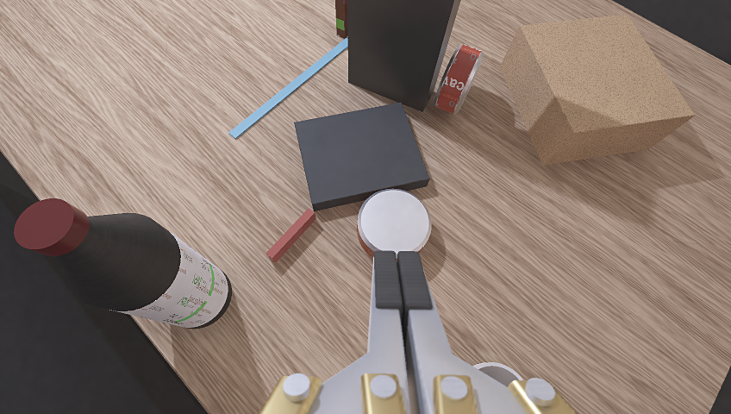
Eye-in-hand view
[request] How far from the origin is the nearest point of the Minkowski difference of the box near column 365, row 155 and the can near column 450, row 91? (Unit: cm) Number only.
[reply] 4
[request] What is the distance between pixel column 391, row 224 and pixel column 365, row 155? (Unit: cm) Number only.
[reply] 10
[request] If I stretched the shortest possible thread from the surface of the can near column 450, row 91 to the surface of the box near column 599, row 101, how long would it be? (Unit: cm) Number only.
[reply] 6
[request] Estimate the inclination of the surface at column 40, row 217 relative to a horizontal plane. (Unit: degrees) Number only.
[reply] 0
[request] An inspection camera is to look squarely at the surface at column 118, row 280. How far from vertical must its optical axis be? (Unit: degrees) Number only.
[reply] 64
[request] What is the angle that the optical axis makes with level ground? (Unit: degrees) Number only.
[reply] 66
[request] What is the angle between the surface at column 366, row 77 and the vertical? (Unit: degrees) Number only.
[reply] 0
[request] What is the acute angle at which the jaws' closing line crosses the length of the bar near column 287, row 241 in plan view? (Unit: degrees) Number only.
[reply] 53
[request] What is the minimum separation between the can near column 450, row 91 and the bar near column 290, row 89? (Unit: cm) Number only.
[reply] 16
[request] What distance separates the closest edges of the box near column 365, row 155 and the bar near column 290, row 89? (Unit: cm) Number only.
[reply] 5
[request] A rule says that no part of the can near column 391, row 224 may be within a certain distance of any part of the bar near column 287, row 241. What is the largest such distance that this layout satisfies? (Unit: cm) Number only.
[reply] 5
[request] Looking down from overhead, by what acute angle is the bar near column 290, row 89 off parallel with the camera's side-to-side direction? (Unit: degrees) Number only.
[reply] 50
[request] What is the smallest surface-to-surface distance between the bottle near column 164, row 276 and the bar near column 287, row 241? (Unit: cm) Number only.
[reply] 5
